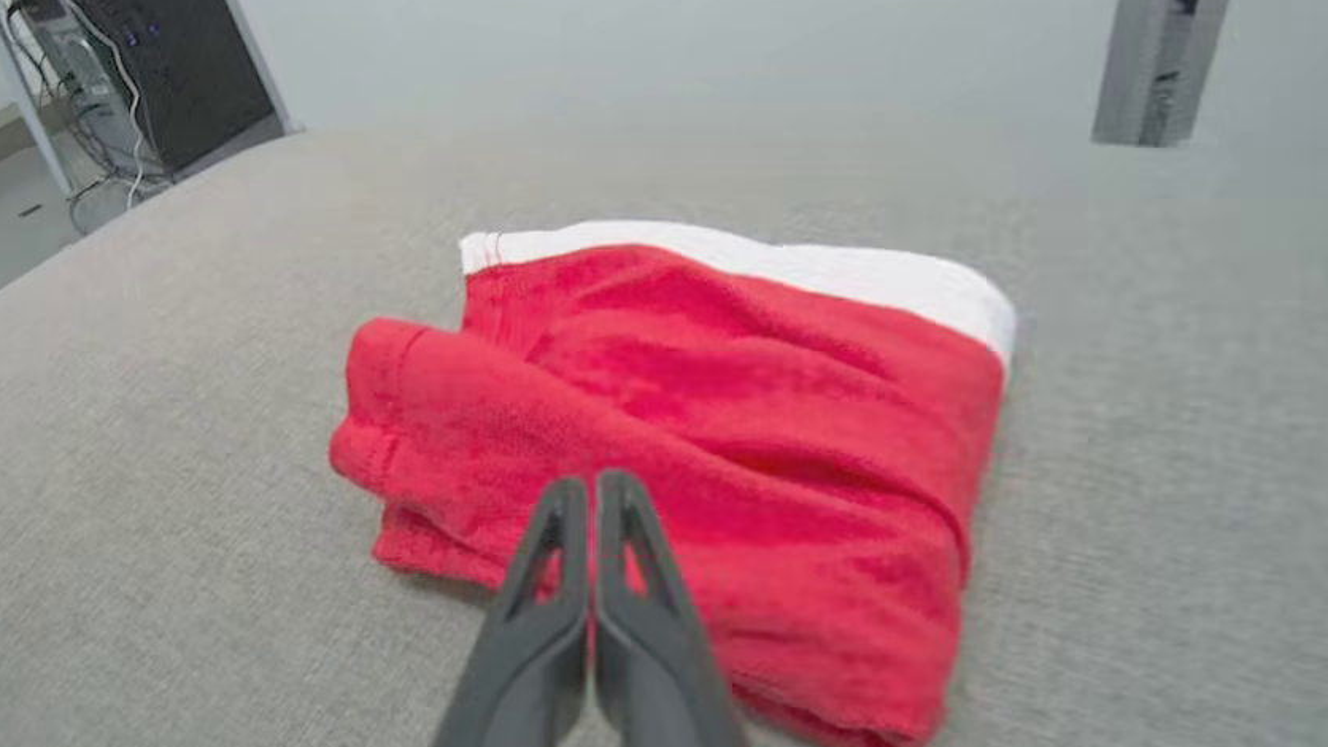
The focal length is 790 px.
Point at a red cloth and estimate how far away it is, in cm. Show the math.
Location: (741, 428)
Endpoints: (347, 404), (971, 520)
Span in the image = sqrt((971 - 347)^2 + (520 - 404)^2) = 635 px
True span: about 16.2 cm
Depth = focal length * true span / span in the image = 790 * 16.2 / 635 = 20.2 cm
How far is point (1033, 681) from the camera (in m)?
0.17
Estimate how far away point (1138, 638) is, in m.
0.18
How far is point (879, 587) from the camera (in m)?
0.16
